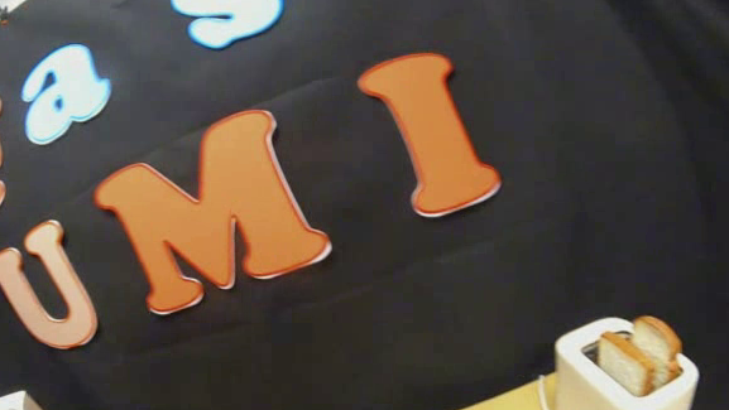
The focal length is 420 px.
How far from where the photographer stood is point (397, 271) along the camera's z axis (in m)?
0.67

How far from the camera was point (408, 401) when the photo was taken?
0.68m

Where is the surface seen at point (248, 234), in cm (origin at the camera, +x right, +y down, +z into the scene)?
(-19.4, 5.4, 65.5)

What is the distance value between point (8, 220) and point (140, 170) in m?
0.36

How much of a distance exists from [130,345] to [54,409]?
1.085ft

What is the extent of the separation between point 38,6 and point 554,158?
3.728ft

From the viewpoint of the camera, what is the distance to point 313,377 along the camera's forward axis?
667mm

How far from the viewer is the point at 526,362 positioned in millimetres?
690

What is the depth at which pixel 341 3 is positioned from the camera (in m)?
0.67

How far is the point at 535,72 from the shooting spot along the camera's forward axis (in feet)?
2.24

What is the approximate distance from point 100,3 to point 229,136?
18.80 inches

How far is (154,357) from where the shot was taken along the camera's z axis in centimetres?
64.8

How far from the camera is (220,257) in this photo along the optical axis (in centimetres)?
65.1

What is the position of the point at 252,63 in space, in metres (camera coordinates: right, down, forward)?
(-0.177, -0.288, 0.652)

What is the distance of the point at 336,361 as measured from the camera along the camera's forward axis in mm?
670

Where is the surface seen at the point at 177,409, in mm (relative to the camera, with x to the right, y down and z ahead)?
(-363, 467, 651)

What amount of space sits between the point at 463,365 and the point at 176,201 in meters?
0.62

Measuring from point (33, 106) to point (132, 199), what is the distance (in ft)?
1.15
